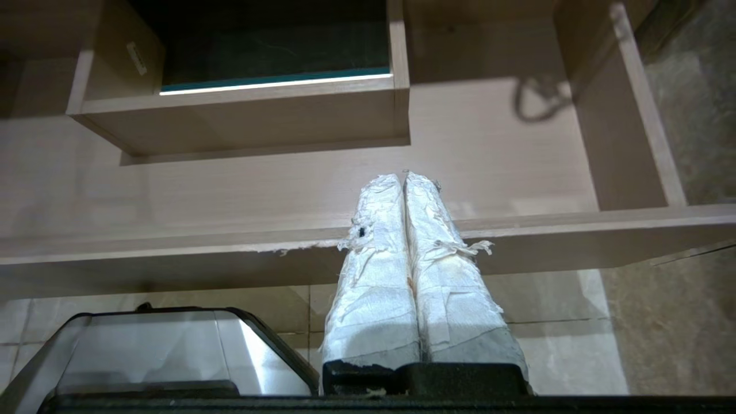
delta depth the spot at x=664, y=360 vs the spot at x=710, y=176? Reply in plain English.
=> From the camera, the spot at x=664, y=360 is more distant than the spot at x=710, y=176 by 4 inches.
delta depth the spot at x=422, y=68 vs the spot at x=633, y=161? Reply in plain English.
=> From the camera, the spot at x=422, y=68 is more distant than the spot at x=633, y=161 by 6 inches.
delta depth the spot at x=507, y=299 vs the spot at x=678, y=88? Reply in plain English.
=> From the camera, the spot at x=507, y=299 is more distant than the spot at x=678, y=88 by 8 inches.
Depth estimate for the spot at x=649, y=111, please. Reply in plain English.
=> By my estimate, the spot at x=649, y=111 is 14 inches from the camera.
